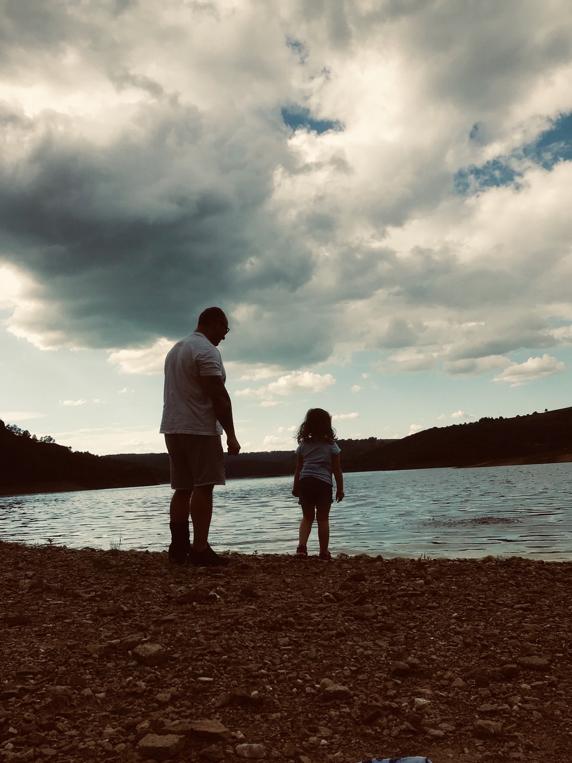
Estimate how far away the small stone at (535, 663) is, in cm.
336.7
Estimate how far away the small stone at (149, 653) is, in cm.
347.7
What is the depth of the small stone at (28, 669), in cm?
328.7
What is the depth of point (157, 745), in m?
2.48
